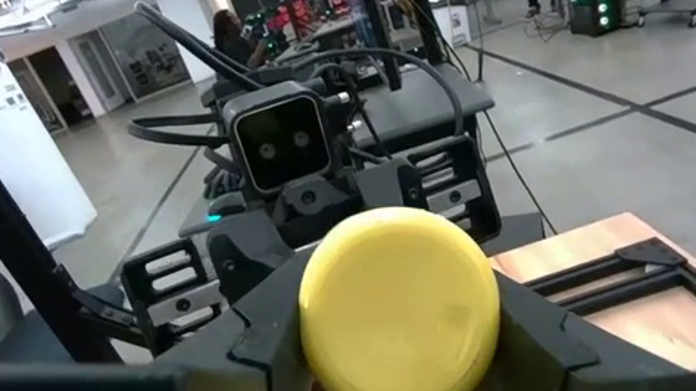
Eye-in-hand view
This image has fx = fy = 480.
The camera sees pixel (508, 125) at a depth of 11.4ft.
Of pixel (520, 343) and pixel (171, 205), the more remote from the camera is pixel (171, 205).
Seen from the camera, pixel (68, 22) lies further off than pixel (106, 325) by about 15.1ft.
